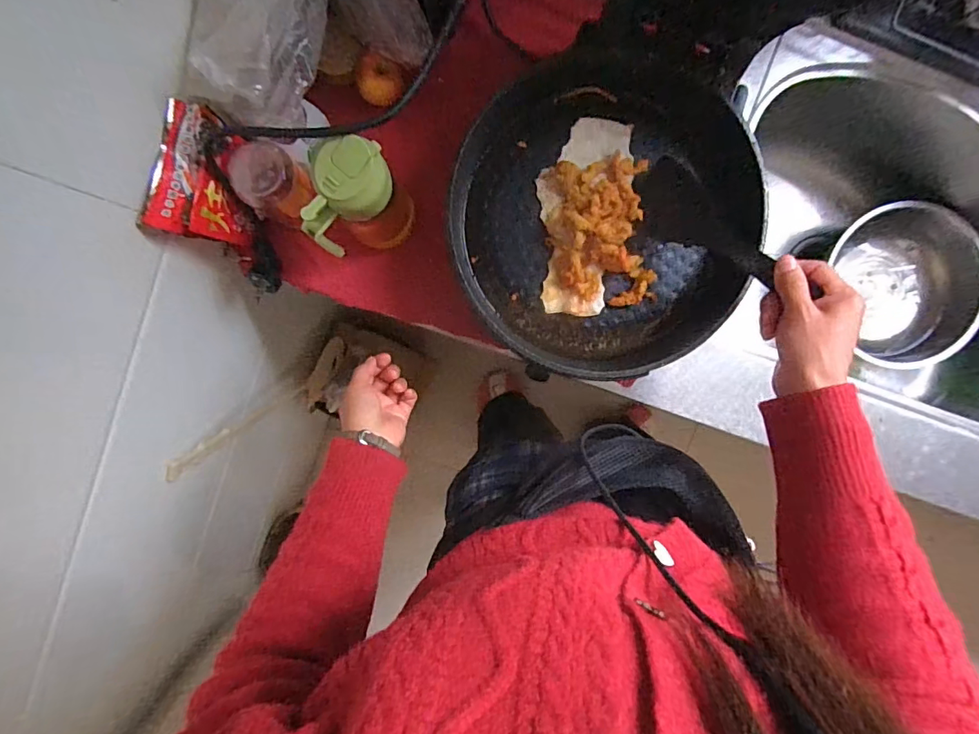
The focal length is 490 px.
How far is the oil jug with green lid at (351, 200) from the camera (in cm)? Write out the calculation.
Endpoints: (342, 136), (342, 257)
Actual size ≈ 11.6 cm
Size in the image = 257 - 136 = 121 px
Distance from the camera = focal length × actual size / size in the image = 490 × 11.6 / 121 = 47.0 cm
